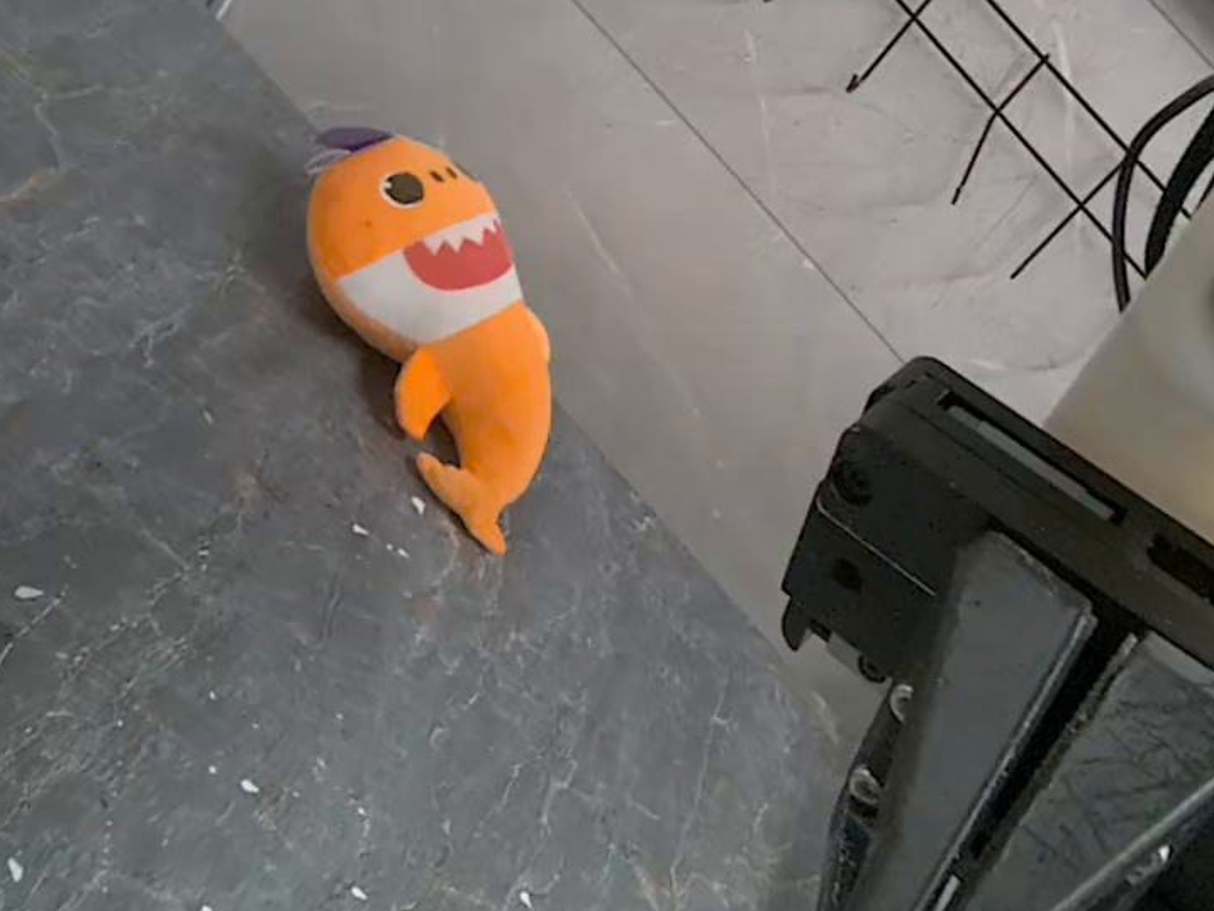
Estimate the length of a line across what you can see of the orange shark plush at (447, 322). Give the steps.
Physical size ≈ 21.3 cm
Opposite edges: (345, 130), (532, 479)
Apparent size = sqrt((532 - 345)^2 + (479 - 130)^2) = 396 px
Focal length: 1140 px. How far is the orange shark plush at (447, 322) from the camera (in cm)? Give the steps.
Depth = focal length * physical size / apparent size = 1140 * 21.3 / 396 = 61.3 cm
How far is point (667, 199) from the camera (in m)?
0.791
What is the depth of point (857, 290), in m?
0.764
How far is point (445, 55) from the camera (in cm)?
81.4
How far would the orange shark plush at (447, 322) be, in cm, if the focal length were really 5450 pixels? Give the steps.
Depth = focal length * physical size / apparent size = 5450 * 21.3 / 396 = 293.1 cm
